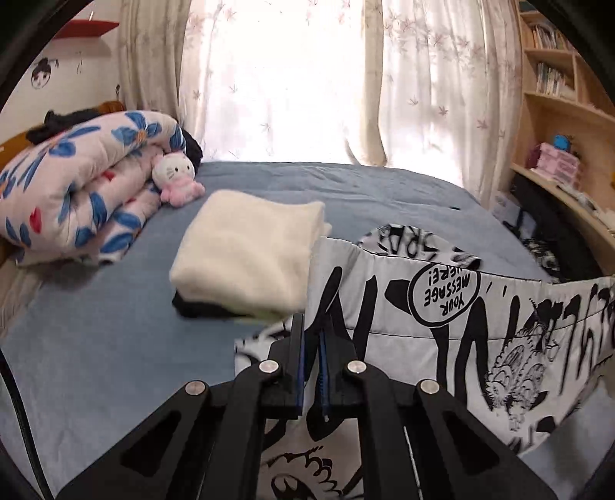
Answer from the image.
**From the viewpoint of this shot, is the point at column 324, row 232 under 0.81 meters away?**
yes

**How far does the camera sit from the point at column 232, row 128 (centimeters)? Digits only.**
102.9

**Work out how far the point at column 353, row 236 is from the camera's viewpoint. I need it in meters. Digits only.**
0.607

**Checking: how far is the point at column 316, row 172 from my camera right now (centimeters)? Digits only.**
100.1

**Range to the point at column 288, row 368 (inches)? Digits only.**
3.0

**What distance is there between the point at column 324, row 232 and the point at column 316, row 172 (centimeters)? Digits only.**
61.8

